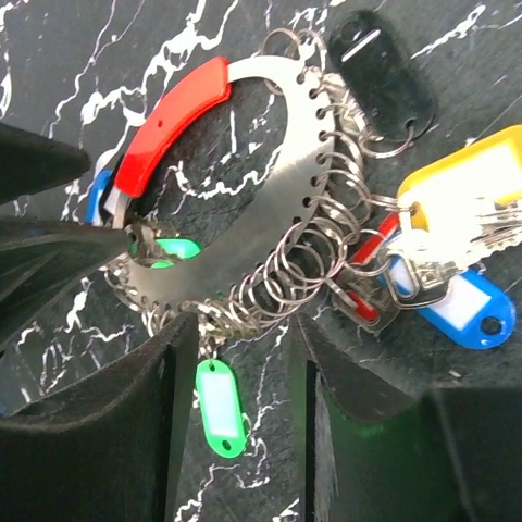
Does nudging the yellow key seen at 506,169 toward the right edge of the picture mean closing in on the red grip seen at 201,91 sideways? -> No
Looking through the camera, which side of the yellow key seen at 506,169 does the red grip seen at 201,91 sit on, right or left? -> Left
